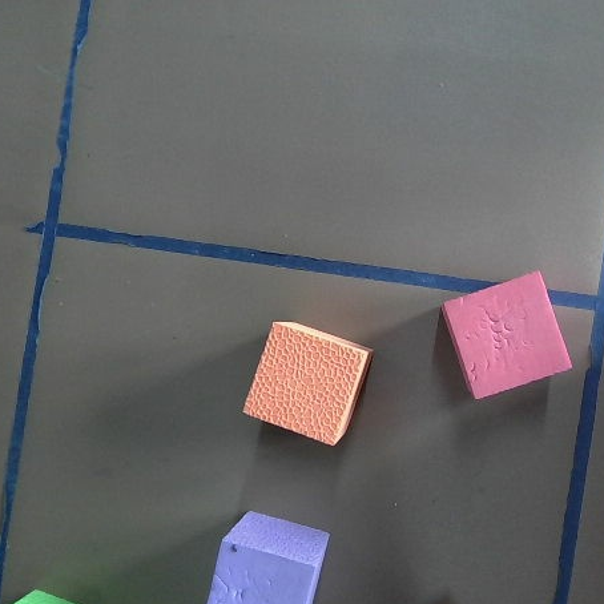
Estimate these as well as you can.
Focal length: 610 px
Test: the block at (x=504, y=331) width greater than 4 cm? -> Yes
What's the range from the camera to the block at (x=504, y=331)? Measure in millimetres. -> 364 mm
